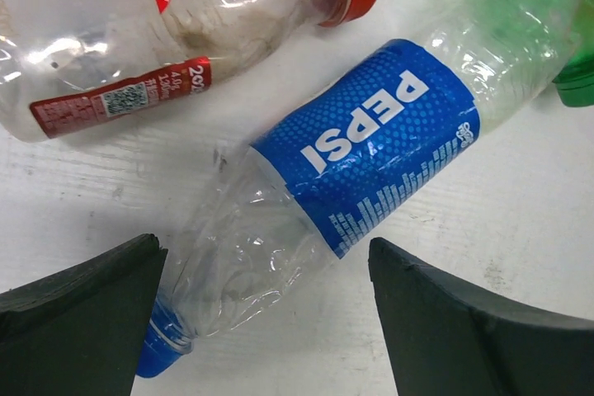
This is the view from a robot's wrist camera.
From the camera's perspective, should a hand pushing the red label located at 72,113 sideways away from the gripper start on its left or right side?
right
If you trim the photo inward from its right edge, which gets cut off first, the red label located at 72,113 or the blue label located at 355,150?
the blue label
